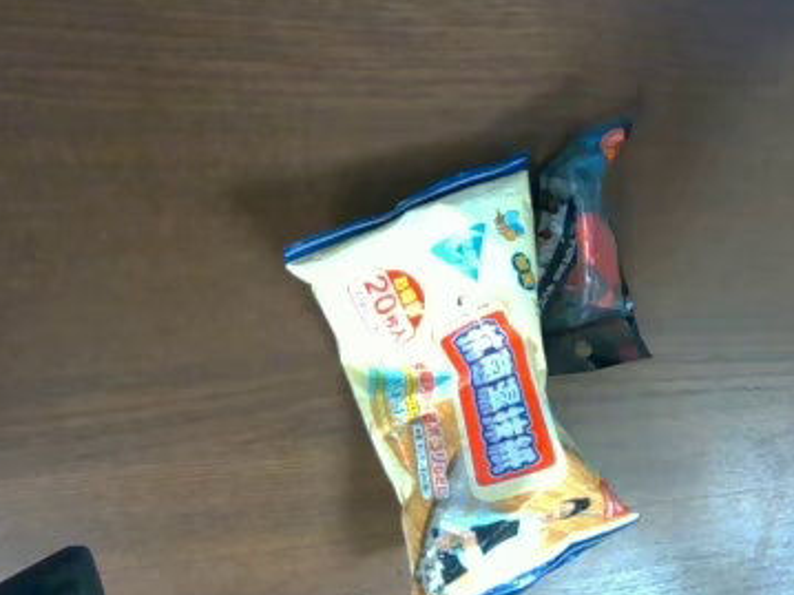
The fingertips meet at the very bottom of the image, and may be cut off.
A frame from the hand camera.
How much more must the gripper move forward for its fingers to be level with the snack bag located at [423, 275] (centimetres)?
roughly 26.3 cm
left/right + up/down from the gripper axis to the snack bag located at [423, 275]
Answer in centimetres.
left: 1.9 cm, down: 6.2 cm
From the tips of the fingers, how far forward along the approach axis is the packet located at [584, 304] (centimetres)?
roughly 27.9 cm
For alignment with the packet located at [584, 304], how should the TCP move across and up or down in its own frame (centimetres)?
right: 6.5 cm, down: 8.4 cm
